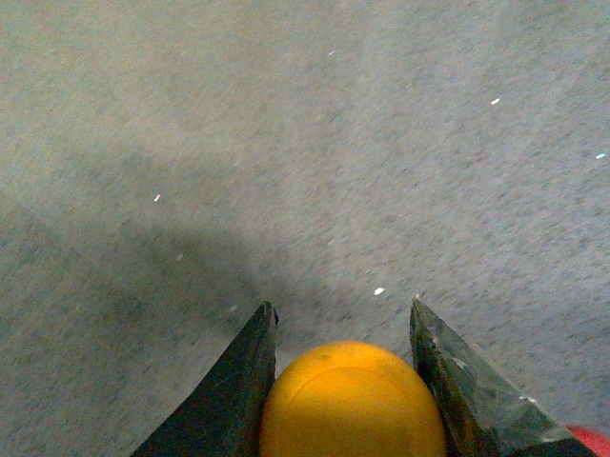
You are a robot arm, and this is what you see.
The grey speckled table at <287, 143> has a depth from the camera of 32.0cm.
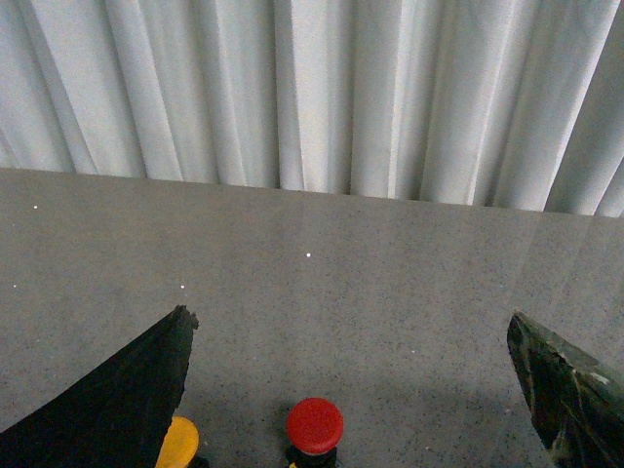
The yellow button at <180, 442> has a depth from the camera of 24.6cm.
